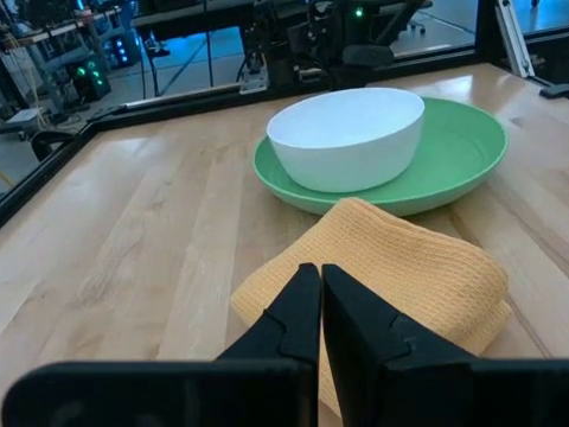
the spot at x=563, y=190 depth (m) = 0.33
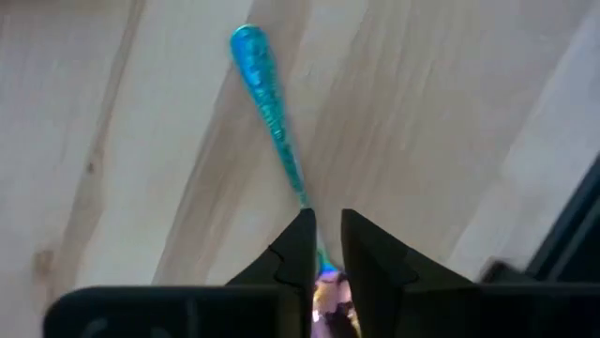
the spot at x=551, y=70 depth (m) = 0.14
